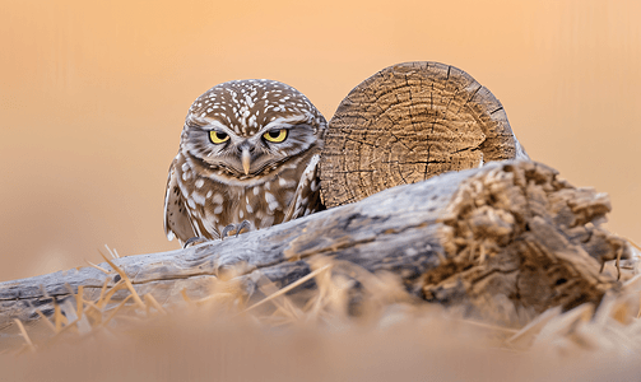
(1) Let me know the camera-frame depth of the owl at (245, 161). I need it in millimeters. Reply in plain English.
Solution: In this image, the depth of the owl at (245, 161) is roughly 378 millimeters.
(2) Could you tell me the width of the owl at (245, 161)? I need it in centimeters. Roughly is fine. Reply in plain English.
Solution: The span of the owl at (245, 161) from edge to edge is 10 centimeters.
